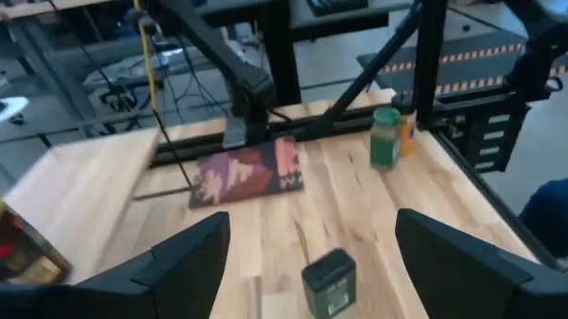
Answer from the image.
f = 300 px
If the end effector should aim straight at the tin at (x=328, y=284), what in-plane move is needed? About 3.1cm right and 16.8cm down.
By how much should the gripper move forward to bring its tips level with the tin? Roughly 16.6cm ahead of the tips.
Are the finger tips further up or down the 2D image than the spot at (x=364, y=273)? In the 2D image, the finger tips appear further up.
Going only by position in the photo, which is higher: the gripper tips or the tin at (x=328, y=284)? In the photo, the gripper tips appear higher than the tin at (x=328, y=284).
